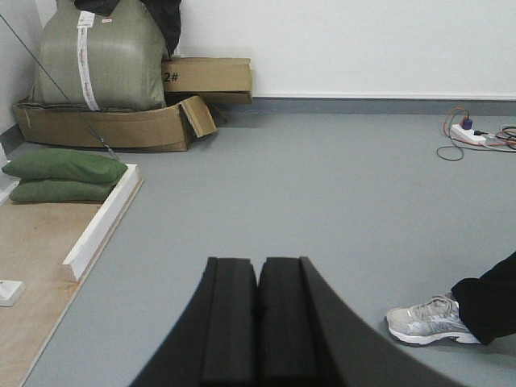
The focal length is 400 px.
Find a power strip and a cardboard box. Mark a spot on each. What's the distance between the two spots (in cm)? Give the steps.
Power strip: at (463, 135), depth: about 221.2 cm
Cardboard box: at (221, 80), depth: about 218.8 cm
Gap in the image plane: about 135.7 cm
Depth gap = 221.2 - 218.8 = 2.4 cm
Total distance = sqrt(gap in the image plane^2 + depth gap^2) = sqrt(135.7^2 + 2.4^2) = 135.7 cm
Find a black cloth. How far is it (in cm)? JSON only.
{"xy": [486, 298], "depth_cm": 103.5}
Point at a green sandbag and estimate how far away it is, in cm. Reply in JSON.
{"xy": [126, 42], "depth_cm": 193.0}
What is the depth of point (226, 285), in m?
0.11
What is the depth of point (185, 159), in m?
2.07
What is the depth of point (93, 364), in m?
1.08
